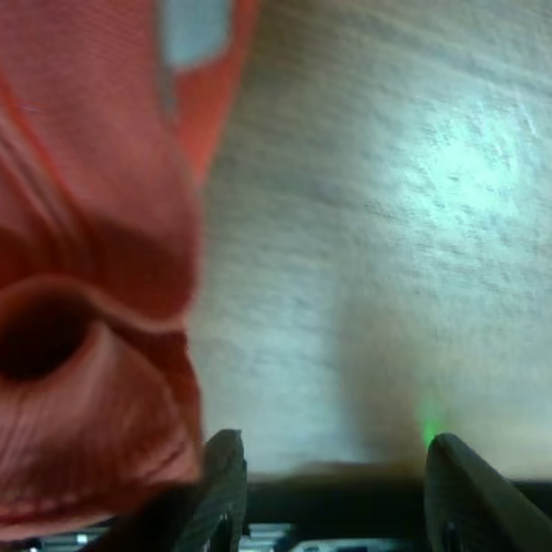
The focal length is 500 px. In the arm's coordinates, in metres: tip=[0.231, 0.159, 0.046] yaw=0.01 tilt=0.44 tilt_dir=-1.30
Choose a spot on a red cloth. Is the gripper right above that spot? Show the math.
Red cloth: pixel (23, 193)
Spot straight below the gripper: (308, 242)
Error right in the picture ≈ -0.056 m
Error up in the picture ≈ 0.032 m
Picture right, in the arm's axes = (cos(yaw), sin(yaw)) = (cos(0.01), sin(0.01)) = (1.000, 0.010)
Picture up, in the arm's axes = (-sin(yaw), cos(yaw)) = (-0.010, 1.000)
Move = error right × picture right + error up × picture up = -0.056 × (1.000, 0.010) + 0.032 × (-0.010, 1.000) = (-0.056, 0.031) m
New position = tip + move = (0.231, 0.159) + (-0.056, 0.031) = (0.175, 0.190) m
Length of the move = √((-0.056)² + 0.031²) = 0.064 m
Lined up (within 0.02 m)? 0.064 ≥ 0.02, so no
